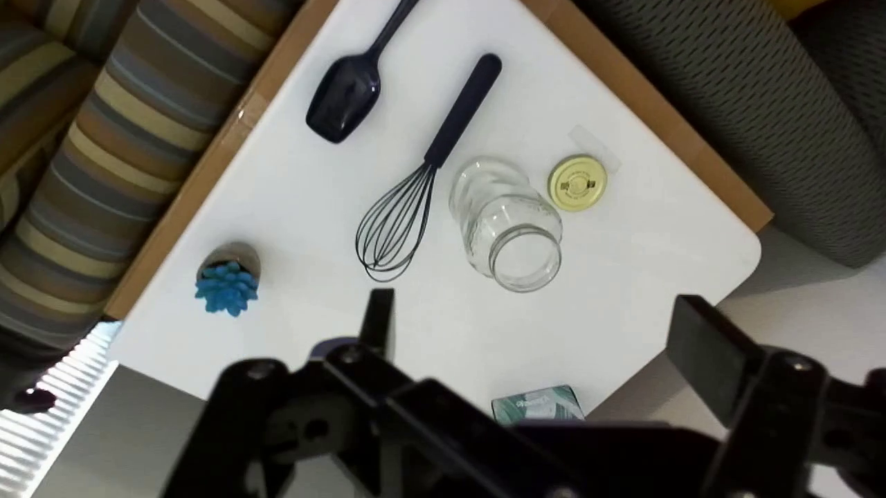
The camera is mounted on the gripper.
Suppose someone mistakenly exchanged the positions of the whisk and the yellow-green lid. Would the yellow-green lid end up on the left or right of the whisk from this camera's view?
Left
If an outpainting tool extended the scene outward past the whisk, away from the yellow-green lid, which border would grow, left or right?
Left
